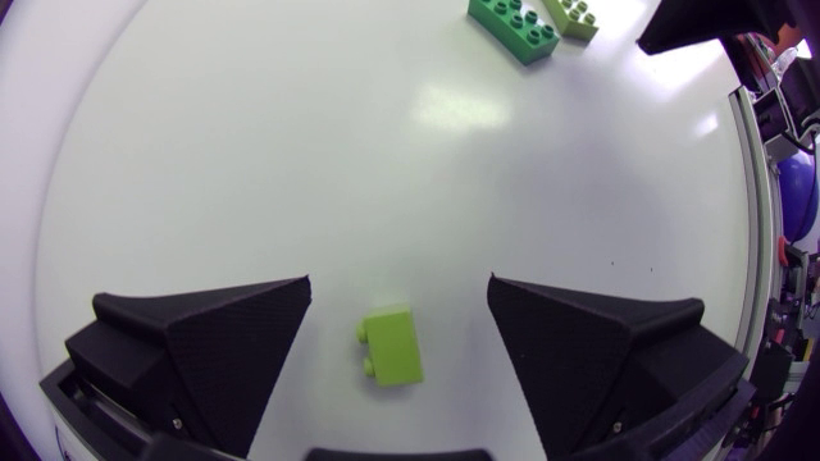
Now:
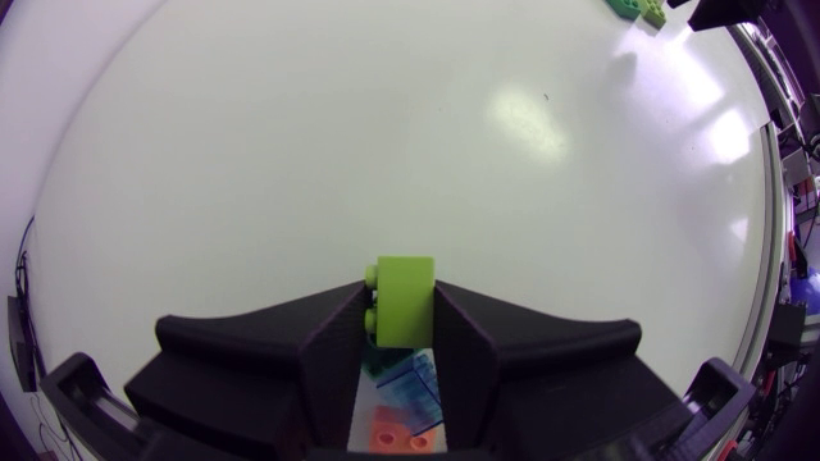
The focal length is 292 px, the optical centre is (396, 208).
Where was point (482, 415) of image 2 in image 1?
on the gripper
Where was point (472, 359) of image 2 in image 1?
on the gripper
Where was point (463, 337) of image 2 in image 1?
on the gripper
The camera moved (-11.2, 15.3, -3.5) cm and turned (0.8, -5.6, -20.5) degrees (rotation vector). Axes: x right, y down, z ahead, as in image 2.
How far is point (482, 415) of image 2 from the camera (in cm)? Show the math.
Same point in image 1: it moves with the camera, so can't triangulate
Depth ≈ 4.3 cm
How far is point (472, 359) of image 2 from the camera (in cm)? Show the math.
Same point in image 1: it moves with the camera, so can't triangulate
Depth ≈ 5.4 cm
